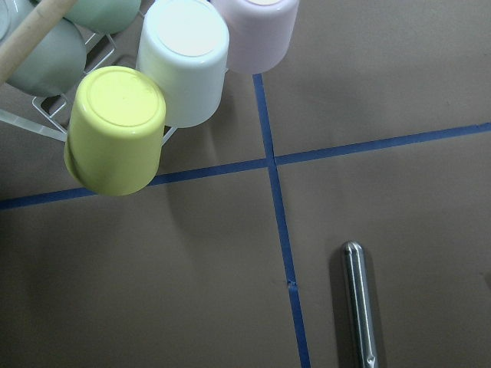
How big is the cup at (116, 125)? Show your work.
Physical span ≈ 9.8 cm
Edge pixels: (104, 194), (127, 68)
Span in pixels = √((127 - 104)² + (194 - 68)²) = 128 px
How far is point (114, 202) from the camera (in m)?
0.38
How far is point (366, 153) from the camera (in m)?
0.39
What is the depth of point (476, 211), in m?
0.39
